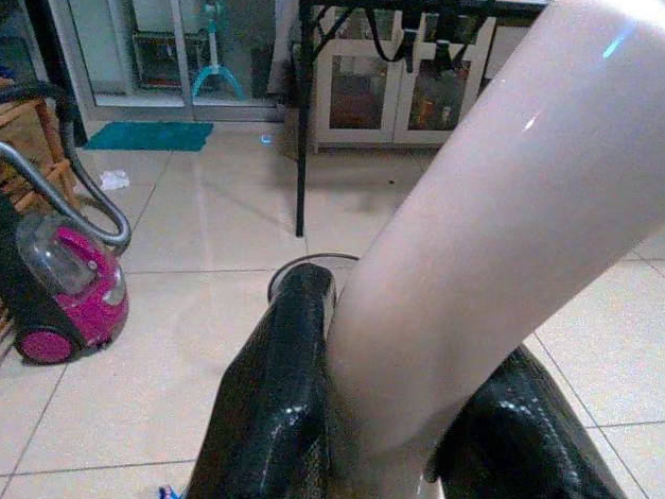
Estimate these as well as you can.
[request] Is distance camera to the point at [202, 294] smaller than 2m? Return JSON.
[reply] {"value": true}
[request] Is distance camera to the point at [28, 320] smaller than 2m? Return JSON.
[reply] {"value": true}
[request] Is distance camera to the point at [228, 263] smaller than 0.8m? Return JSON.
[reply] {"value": false}
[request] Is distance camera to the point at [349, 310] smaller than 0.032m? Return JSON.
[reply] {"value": false}
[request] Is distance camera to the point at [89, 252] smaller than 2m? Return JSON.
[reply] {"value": true}
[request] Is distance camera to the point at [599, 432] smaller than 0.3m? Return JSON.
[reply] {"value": false}
